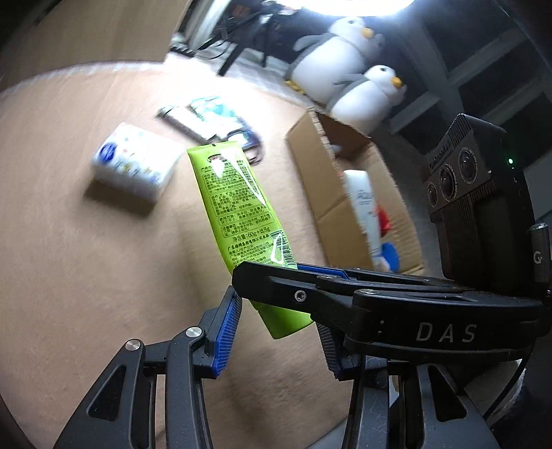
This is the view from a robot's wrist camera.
<question>Which of these is closer to the viewer: the spot at pixel [263, 249] or the spot at pixel [327, 184]?</question>
<answer>The spot at pixel [263, 249].</answer>
<question>Can you tell how far the spot at pixel [245, 398] is from the camera in cm? No need to be exact.</question>
<answer>About 14 cm.</answer>
<question>In this picture, how far from the camera is the spot at pixel [244, 243] in cm? No need to be exact.</question>
<answer>About 12 cm.</answer>
<question>Report the depth value at the spot at pixel [382, 393]. In cm, please. No need to be exact.</question>
<answer>About 4 cm.</answer>
<question>Tell me the distance from the viewpoint to the spot at pixel [198, 116]. In cm, please. No need to be exact.</question>
<answer>About 23 cm.</answer>
<question>At what distance from the camera does the spot at pixel [173, 241] appear in cm? No need to be exact.</question>
<answer>About 17 cm.</answer>
<question>How far do you reckon the spot at pixel [245, 398] is from the spot at pixel [327, 184] in cm? No need to be exact.</question>
<answer>About 24 cm.</answer>
